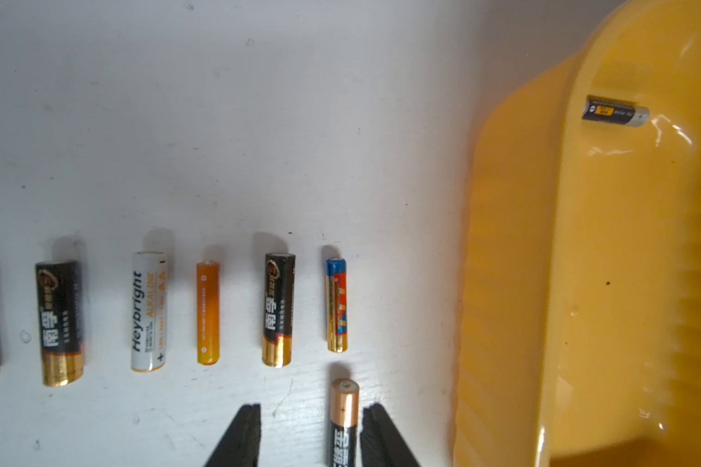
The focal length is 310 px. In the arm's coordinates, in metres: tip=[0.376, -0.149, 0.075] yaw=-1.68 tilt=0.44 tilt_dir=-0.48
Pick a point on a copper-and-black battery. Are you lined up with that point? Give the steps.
Copper-and-black battery: at (343, 434)
Spot straight below the gripper: (295, 349)
Offset right in the picture ≈ 0.023 m
Offset up in the picture ≈ -0.041 m
Picture right, in the arm's axes = (cos(yaw), sin(yaw)) = (cos(-1.68), sin(-1.68)) = (-0.109, -0.994)
Picture up, in the arm's axes = (-sin(yaw), cos(yaw)) = (0.994, -0.109)
Move = offset right · picture right + offset up · picture up = 0.023 · (-0.109, -0.994) + (-0.041) · (0.994, -0.109) = (-0.043, -0.018) m
Goal = tip + move = (0.376, -0.149) + (-0.043, -0.018) = (0.333, -0.167) m
Distance to move = √((-0.043)² + (-0.018)²) = 0.047 m
Lined up (within 0.02 m)? 0.047 ≥ 0.02, so no
